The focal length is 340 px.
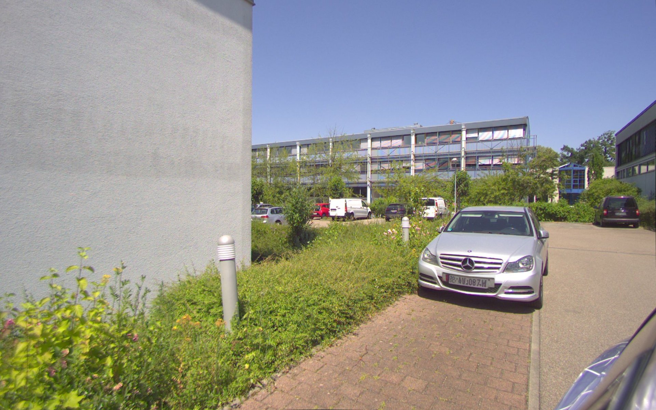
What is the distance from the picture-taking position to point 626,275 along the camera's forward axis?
275 inches

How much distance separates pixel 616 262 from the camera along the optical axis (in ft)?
28.1

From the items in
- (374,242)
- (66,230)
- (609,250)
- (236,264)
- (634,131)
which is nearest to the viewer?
(66,230)

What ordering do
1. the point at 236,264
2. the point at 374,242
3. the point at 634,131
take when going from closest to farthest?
the point at 374,242 < the point at 236,264 < the point at 634,131

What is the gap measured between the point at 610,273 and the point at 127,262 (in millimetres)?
9723

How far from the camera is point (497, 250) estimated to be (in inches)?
190

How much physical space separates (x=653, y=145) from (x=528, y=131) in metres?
10.0

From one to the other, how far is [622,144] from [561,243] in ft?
136

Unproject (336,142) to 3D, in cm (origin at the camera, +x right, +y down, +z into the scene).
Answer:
(150, -673, 4038)

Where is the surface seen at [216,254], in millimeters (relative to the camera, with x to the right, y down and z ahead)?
(-2493, 1198, 7881)

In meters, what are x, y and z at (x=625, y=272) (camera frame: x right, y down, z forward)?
(6.55, 1.49, 7.35)

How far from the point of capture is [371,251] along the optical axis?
22.9 feet

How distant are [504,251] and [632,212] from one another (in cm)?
2118

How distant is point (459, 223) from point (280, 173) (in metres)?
45.8

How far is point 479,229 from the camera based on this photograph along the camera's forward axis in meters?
5.94

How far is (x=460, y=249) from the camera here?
504 cm

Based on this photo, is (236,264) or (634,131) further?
(634,131)

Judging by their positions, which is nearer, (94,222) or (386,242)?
(94,222)

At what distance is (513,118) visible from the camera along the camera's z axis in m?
36.3

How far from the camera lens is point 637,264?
8.30 m

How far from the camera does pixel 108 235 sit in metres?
6.02

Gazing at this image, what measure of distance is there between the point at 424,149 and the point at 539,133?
11914 mm

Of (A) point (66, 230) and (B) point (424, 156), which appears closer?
(A) point (66, 230)
